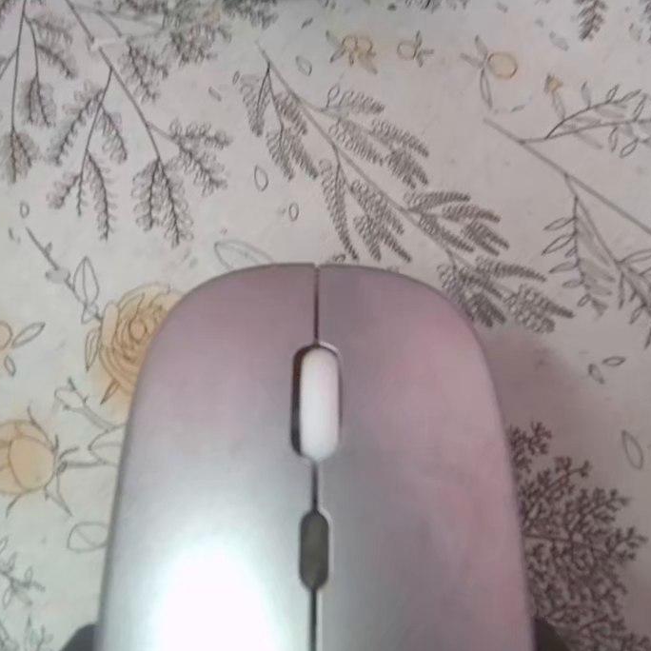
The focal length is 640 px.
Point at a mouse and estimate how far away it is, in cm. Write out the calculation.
Location: (316, 646)
Opposite edges: (105, 573), (524, 573)
Apparent span = 524 - 105 = 419 px
True span ~ 5.3 cm
Depth = focal length * true span / apparent span = 640 * 5.3 / 419 = 8.1 cm
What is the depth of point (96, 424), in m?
0.15
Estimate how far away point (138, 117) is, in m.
0.18
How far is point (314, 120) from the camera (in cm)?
18.2
